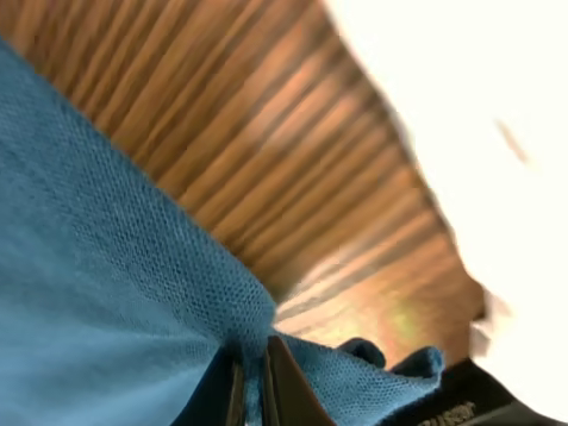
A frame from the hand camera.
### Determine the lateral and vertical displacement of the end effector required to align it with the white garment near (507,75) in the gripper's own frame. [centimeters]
Right 6.5 centimeters / up 6.2 centimeters.

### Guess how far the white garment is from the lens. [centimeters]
10.1 centimeters.

